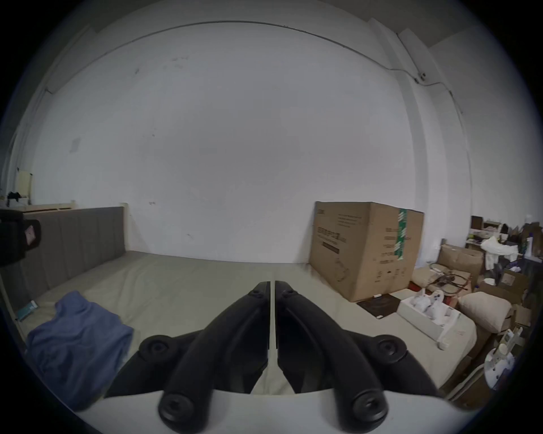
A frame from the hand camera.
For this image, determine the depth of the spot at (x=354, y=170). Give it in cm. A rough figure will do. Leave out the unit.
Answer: 124
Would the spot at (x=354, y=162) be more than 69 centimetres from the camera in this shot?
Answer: yes
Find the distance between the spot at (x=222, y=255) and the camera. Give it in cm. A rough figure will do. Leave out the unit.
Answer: 114
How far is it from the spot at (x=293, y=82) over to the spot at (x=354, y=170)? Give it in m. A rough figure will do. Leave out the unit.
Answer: 0.95
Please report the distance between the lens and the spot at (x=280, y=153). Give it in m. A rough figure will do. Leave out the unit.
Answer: 1.14
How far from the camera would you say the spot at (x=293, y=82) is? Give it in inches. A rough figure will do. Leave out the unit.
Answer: 42
